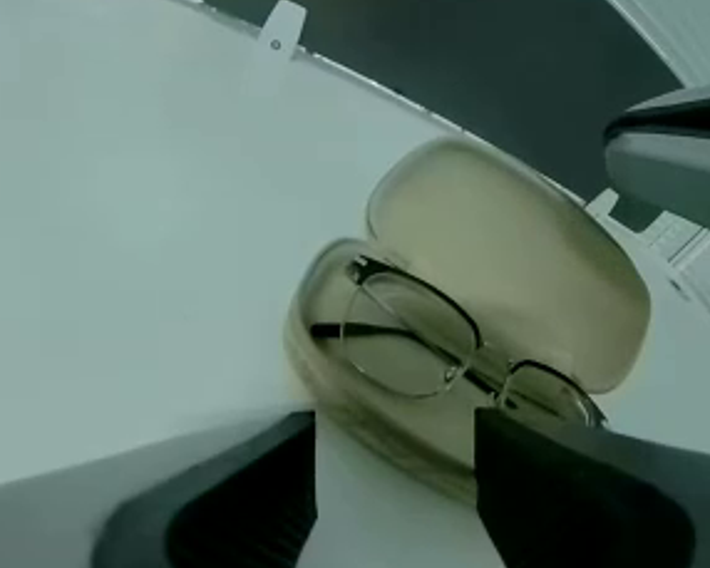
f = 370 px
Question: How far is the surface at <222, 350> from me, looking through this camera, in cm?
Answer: The z-distance from the camera to the surface at <222, 350> is 14.1 centimetres.

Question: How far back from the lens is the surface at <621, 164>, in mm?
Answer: The camera is separated from the surface at <621, 164> by 117 millimetres.

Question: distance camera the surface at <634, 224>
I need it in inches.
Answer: The camera is separated from the surface at <634, 224> by 22.7 inches.

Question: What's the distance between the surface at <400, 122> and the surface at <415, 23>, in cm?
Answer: The distance from the surface at <400, 122> to the surface at <415, 23> is 11.9 centimetres.

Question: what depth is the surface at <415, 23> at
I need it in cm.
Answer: The surface at <415, 23> lies at roughly 35.5 centimetres from the camera.

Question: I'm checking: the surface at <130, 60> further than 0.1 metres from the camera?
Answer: Yes.

